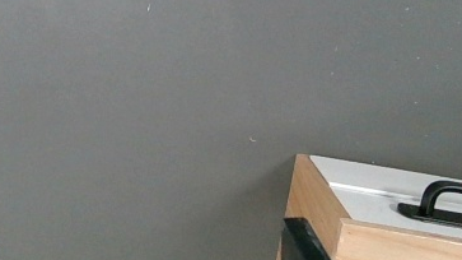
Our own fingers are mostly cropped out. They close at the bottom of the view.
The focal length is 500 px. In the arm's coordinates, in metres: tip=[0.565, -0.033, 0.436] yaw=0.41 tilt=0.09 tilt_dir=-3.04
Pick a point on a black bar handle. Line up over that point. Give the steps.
Black bar handle: at (437, 187)
Spot straight below the gripper: (194, 93)
Offset right in the image ≈ 0.223 m
Offset up in the image ≈ -0.069 m
Image right, in the arm's axes = (cos(yaw), sin(yaw)) = (cos(0.41), sin(0.41)) = (0.917, 0.399)
Image up, in the arm's axes = (-sin(yaw), cos(yaw)) = (-0.399, 0.917)
Move = offset right × image right + offset up × image up = 0.223 × (0.917, 0.399) + (-0.069) × (-0.399, 0.917) = (0.232, 0.026) m
Target = tip + move = (0.565, -0.033) + (0.232, 0.026) = (0.797, -0.007) m
Length of the move = √(0.232² + 0.026²) = 0.233 m
Already lined up (within 0.02 m)? 0.233 ≥ 0.02, so no
